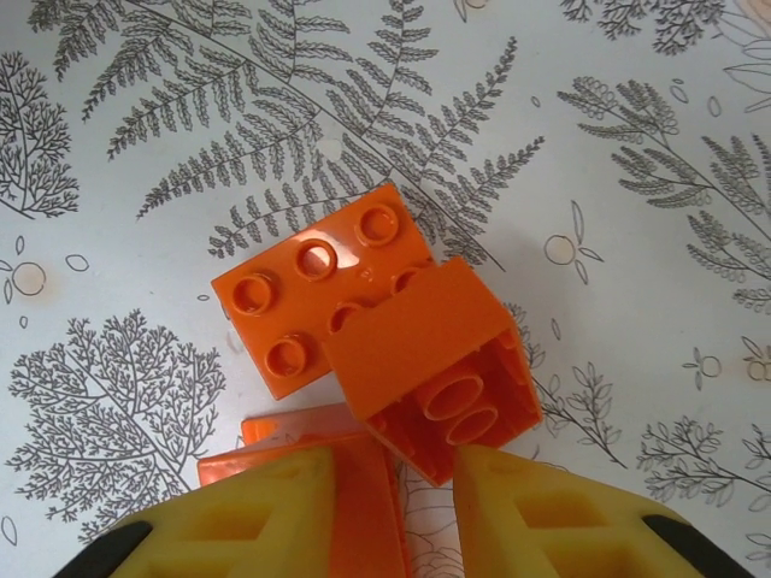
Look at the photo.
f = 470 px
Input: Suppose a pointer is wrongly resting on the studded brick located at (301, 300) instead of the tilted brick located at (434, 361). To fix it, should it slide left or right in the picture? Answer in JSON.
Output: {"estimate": "right"}
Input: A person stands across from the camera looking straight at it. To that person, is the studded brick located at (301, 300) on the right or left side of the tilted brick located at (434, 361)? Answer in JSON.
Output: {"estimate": "right"}
